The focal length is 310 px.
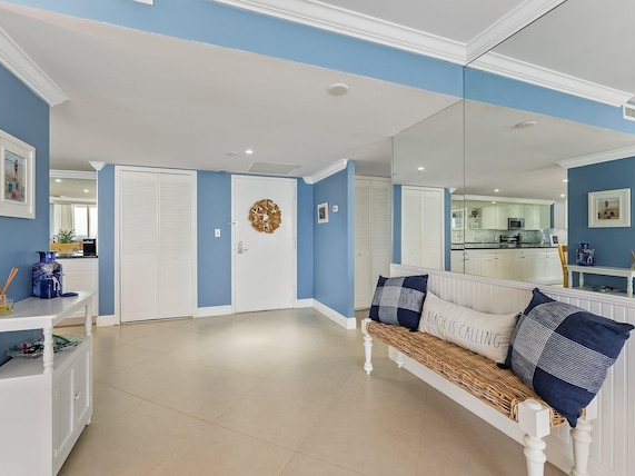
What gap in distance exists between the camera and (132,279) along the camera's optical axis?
422 cm

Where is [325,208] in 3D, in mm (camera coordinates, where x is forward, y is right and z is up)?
(4683, 113, 443)

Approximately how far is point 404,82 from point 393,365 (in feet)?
7.71

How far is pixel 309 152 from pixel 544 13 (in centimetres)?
233

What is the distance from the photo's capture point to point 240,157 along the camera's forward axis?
379 centimetres

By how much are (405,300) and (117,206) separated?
386 cm

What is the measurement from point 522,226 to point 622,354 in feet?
2.72

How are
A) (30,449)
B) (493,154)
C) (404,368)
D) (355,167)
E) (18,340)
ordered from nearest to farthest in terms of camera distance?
(30,449) < (18,340) < (493,154) < (404,368) < (355,167)

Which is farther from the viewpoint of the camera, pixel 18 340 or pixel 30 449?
pixel 18 340

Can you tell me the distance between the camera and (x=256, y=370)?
272 centimetres

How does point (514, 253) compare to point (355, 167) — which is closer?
point (514, 253)

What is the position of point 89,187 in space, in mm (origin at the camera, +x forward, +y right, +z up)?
(4883, -3632, 805)

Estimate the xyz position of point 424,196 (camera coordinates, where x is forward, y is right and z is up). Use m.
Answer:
(2.80, 0.95, 0.37)

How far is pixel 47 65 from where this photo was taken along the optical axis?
1735 mm

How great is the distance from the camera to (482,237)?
2.27 metres

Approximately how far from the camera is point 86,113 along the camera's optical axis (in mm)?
2433

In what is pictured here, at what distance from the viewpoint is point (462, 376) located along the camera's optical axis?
1.64 meters

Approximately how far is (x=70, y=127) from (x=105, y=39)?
1.70 meters

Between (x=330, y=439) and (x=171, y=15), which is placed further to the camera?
(x=330, y=439)

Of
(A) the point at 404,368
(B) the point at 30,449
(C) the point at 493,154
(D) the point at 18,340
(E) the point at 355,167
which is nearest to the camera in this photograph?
(B) the point at 30,449

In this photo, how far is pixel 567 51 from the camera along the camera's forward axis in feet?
5.83

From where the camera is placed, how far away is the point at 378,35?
186cm

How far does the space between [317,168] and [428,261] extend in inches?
91.0
